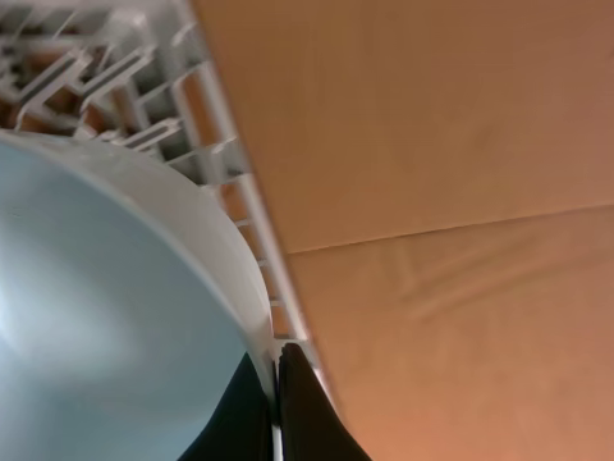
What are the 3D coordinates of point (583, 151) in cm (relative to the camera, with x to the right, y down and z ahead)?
(22.8, -6.5, 36.7)

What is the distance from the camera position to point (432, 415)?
0.541 m

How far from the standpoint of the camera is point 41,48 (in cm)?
29.0

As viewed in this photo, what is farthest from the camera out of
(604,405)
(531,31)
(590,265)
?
(604,405)

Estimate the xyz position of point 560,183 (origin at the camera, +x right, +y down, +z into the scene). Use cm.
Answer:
(21.9, -4.1, 38.4)

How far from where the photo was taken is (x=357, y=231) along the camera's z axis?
1.637 ft

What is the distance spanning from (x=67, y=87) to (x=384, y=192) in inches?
12.71

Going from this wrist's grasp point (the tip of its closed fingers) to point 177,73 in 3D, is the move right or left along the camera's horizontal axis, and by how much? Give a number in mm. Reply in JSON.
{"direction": "left", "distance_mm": 100}

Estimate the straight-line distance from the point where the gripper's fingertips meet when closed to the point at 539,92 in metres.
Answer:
0.369

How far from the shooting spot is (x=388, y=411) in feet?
1.889

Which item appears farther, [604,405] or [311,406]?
[604,405]

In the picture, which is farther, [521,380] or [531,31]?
[521,380]

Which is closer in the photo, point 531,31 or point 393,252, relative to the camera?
point 531,31

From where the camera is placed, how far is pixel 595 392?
0.436m

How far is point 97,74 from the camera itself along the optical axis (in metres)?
0.332

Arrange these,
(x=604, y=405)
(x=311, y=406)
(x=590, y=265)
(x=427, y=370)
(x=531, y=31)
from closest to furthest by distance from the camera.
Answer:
1. (x=311, y=406)
2. (x=531, y=31)
3. (x=590, y=265)
4. (x=604, y=405)
5. (x=427, y=370)

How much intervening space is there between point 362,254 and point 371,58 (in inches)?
8.60

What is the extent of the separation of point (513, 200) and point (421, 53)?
161mm

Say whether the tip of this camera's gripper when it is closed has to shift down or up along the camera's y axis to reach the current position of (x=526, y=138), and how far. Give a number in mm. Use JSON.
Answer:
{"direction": "up", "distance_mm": 115}

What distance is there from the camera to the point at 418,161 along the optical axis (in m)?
0.435

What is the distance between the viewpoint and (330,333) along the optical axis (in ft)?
1.891

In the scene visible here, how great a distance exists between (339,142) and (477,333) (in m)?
0.258

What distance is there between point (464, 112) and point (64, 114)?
348 millimetres

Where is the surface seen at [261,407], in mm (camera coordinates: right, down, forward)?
(-7, 29, 66)

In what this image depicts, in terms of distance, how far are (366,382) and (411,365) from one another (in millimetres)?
77

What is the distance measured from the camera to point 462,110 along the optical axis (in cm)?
39.8

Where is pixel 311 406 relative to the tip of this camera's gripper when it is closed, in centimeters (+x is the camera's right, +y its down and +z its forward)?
(1.1, -0.7, -2.9)
